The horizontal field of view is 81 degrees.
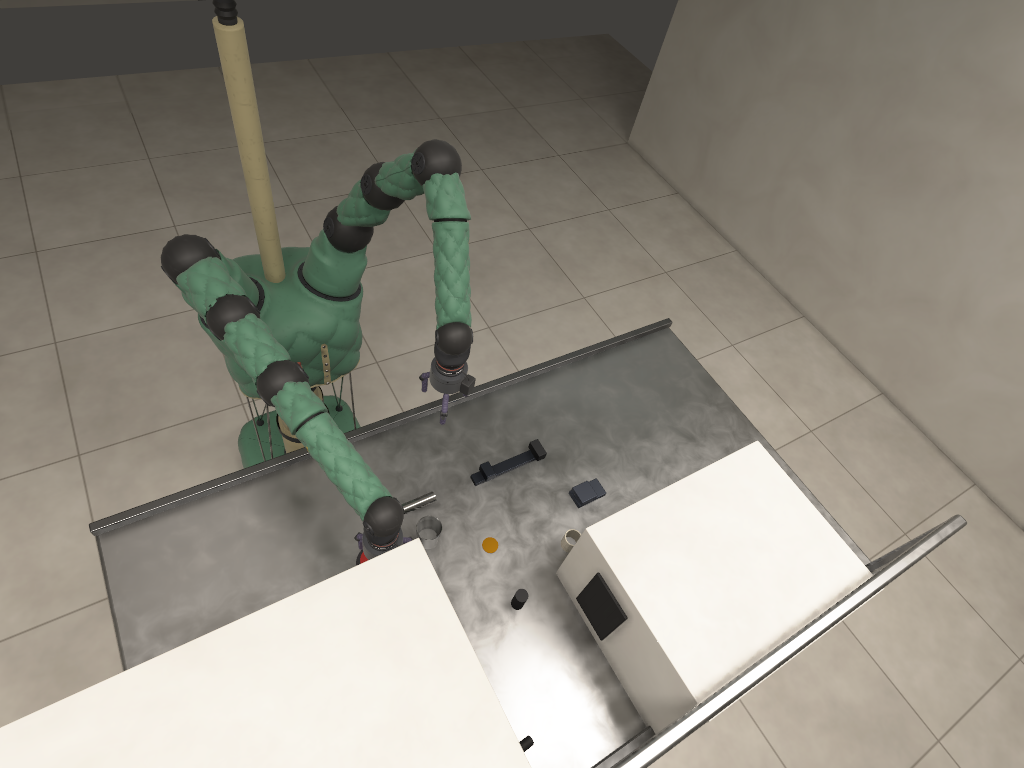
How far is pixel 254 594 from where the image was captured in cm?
130.6

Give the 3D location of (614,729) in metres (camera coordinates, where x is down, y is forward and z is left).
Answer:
(0.730, 1.271, -0.217)

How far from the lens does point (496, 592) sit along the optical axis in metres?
1.399

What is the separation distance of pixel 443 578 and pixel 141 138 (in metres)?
3.389

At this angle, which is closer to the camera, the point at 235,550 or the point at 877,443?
the point at 235,550

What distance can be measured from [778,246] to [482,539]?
2.890 metres

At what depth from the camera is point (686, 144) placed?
3882mm

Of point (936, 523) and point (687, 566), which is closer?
point (687, 566)

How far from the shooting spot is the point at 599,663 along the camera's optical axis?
4.413 ft

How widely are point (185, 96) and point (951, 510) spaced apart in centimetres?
485.7

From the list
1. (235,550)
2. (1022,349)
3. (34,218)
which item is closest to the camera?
(235,550)

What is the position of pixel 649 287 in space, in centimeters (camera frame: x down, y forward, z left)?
(-55.2, 344.3, -78.7)

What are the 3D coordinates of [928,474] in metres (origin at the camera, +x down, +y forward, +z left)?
(0.448, 2.975, -2.060)

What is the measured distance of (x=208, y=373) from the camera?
2605mm

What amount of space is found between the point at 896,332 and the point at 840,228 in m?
0.613

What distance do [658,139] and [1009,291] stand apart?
7.389ft

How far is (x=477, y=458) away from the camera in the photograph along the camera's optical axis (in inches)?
63.02

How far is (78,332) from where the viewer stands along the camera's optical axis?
2.613 m

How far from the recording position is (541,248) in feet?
11.421

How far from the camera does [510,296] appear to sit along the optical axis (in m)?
3.205

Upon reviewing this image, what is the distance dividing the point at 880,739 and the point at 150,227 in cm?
389.4

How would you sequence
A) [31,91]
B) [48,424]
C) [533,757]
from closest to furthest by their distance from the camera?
1. [533,757]
2. [48,424]
3. [31,91]

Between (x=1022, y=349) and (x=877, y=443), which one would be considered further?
(x=877, y=443)
